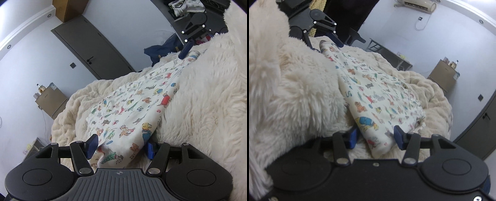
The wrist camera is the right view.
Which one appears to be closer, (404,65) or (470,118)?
(470,118)

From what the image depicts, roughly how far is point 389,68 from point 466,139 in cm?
173.6

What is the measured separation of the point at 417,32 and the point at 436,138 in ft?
8.281

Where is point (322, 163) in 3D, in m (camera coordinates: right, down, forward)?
(-0.030, 0.034, 0.051)

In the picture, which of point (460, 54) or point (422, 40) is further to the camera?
point (422, 40)

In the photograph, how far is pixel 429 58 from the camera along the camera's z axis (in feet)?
6.121

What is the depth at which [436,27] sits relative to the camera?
1703 mm

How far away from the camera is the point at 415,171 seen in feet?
0.162

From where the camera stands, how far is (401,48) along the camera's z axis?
222.3 cm

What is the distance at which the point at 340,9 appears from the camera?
148.0 cm

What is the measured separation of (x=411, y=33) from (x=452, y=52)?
0.974m

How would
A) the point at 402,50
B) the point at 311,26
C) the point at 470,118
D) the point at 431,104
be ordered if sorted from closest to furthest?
the point at 311,26 < the point at 431,104 < the point at 470,118 < the point at 402,50

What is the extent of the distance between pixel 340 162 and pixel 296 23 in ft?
0.894

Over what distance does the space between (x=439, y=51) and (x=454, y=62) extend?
341 millimetres

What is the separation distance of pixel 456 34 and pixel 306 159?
7.999 ft

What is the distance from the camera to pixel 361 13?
1.823m

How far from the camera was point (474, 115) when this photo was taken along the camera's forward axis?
1.369 meters

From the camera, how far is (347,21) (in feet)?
5.821

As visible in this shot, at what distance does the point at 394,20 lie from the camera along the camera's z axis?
7.503 ft

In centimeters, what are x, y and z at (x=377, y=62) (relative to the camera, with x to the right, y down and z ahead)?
(0.7, -38.3, 107.6)

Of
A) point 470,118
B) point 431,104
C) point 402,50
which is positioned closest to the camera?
point 431,104

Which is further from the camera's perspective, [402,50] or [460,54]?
[402,50]

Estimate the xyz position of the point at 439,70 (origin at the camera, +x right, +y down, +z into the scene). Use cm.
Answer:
(89.7, -43.7, 141.5)
